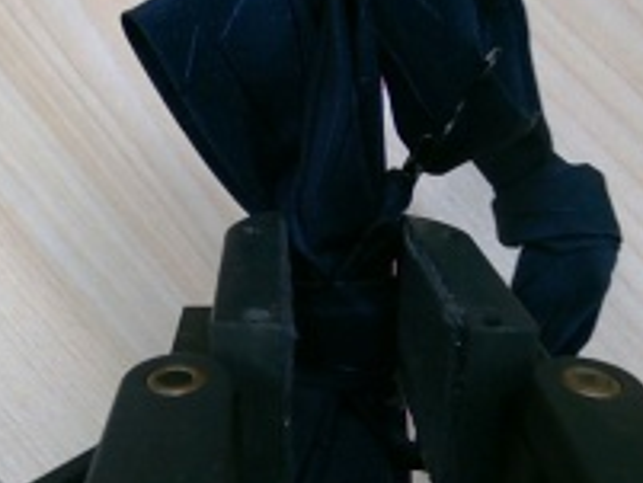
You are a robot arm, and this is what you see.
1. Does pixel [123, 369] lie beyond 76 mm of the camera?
Yep.
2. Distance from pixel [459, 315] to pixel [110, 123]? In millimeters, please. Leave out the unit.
132
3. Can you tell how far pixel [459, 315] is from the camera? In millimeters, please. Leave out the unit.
78
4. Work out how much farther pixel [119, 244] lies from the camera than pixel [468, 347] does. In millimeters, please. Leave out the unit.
103
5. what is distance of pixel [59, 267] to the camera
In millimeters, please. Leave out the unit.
175
